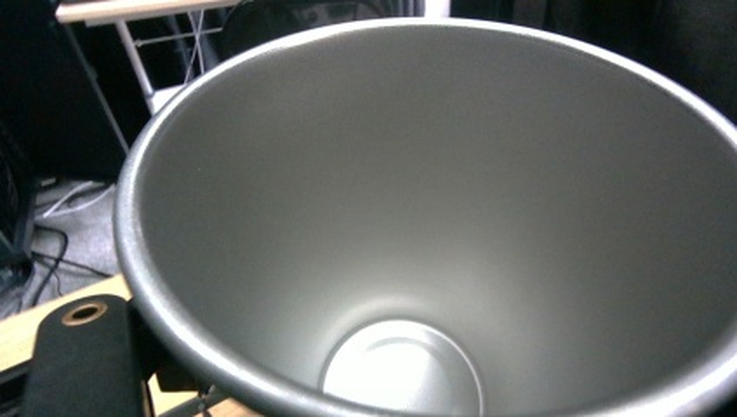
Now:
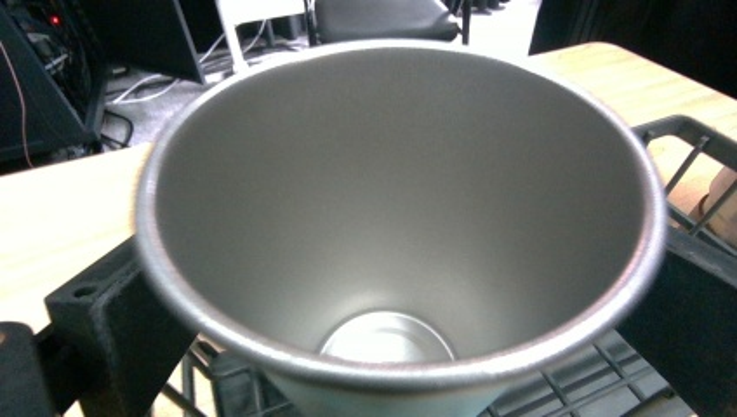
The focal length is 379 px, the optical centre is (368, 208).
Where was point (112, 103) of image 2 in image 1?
[42, 216]
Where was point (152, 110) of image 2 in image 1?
[87, 219]
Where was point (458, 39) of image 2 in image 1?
hidden
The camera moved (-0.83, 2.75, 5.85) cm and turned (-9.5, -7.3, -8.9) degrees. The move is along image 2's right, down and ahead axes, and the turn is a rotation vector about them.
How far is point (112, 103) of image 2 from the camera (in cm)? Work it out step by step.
In image 1: (42, 216)
Lens distortion: small
Without the rotation = (42, 216) rotated by (9.5, 7.3, 8.9) degrees = (120, 112)
Parallax in y = 112 − 103 = 9 px, too small to triangulate
Depth by eye ≈ 161.9 cm
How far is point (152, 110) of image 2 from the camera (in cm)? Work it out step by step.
In image 1: (87, 219)
Lens distortion: small
Without the rotation = (87, 219) rotated by (9.5, 7.3, 8.9) degrees = (158, 120)
Parallax in y = 120 − 110 = 10 px
Pixels from centre = 120 − 208 = -88 px
Depth = (focal length × move down − pixels from centre × move ahead) ÷ parallax = (379 × 2.75 − (-88) × 5.85) ÷ 10 = (1042.25 − (-514.8)) ÷ 10 = 1557.05 ÷ 10 = 155.7 cm
